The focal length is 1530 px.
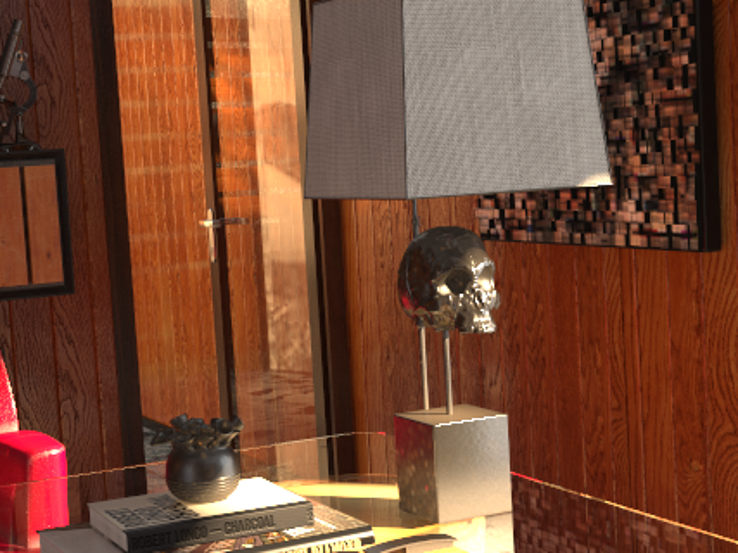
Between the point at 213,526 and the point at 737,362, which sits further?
the point at 737,362

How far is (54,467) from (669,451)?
1.37 m

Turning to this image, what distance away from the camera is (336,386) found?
4815 millimetres

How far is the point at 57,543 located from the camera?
6.53 feet

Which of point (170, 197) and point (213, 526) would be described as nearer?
point (213, 526)

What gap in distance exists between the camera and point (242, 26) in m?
5.06

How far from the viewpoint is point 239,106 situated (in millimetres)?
5131

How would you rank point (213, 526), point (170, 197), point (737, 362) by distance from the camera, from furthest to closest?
point (170, 197) > point (737, 362) > point (213, 526)

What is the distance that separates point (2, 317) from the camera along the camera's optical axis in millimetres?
4347

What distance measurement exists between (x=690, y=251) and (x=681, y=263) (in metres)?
0.11

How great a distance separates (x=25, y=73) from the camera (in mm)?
4122

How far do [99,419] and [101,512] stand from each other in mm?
2507

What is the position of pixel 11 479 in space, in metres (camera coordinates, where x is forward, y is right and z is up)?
(2.81, -0.65, -0.37)

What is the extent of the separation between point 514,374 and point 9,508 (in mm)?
1810

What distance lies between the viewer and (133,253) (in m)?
6.71

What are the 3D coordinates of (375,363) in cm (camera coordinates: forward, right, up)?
(466, 2, -27)

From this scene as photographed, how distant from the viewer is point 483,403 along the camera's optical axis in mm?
4096

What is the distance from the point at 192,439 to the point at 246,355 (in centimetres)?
326

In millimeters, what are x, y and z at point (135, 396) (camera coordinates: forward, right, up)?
(4525, -685, -353)

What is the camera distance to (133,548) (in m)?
1.90

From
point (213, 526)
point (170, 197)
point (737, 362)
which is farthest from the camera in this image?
point (170, 197)

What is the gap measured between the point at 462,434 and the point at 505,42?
0.54 m
